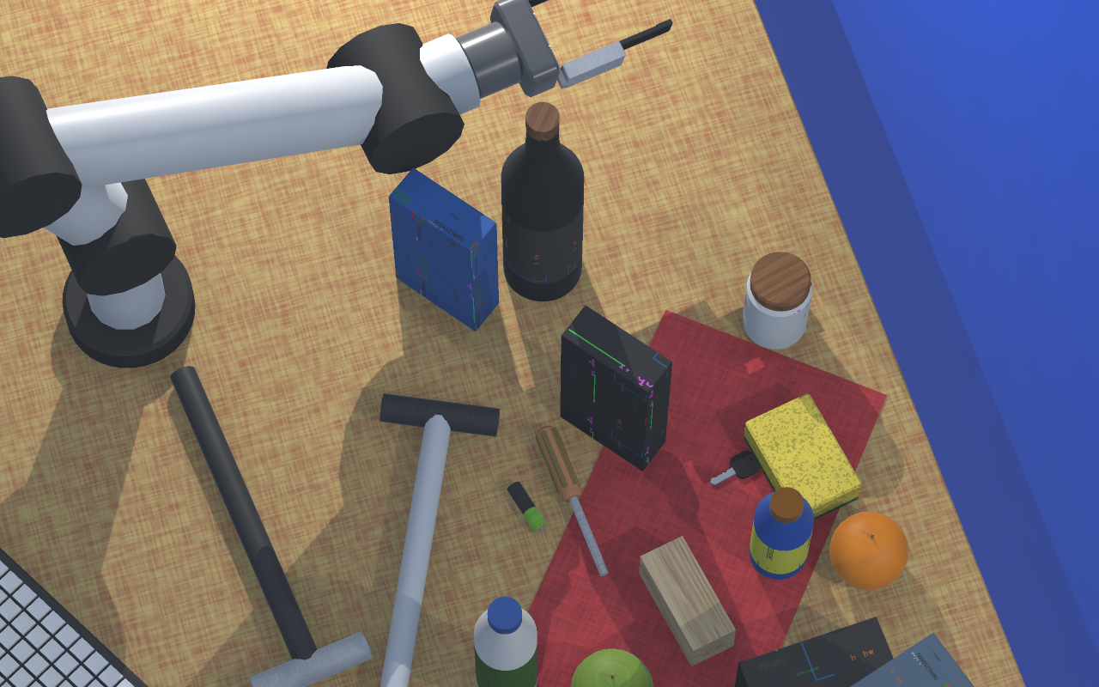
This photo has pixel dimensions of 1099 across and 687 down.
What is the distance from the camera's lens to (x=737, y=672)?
295.7 cm

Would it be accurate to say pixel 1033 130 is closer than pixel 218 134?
No

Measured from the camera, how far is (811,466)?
3.062 metres

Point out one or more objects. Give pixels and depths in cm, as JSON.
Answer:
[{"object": "block", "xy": [687, 601], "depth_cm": 299.7}, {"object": "sponge", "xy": [803, 455], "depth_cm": 306.7}]

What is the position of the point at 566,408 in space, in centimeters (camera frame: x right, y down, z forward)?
(1.6, 6.1, 309.2)

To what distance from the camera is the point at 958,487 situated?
12.477 ft

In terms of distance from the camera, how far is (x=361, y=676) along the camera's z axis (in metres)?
3.015

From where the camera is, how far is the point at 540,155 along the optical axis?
9.669 ft

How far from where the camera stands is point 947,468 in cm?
383.0

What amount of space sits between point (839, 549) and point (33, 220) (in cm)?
78.5

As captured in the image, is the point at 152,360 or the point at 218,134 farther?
the point at 152,360

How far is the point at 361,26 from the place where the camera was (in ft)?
10.819

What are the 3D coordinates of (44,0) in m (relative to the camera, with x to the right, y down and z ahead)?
(-0.506, -0.343, 3.309)

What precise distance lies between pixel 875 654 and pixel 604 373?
0.347 meters

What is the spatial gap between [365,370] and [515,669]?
38.1 centimetres

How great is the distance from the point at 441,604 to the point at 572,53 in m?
0.594

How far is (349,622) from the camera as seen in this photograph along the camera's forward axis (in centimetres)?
303.6

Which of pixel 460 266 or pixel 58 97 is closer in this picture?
pixel 460 266
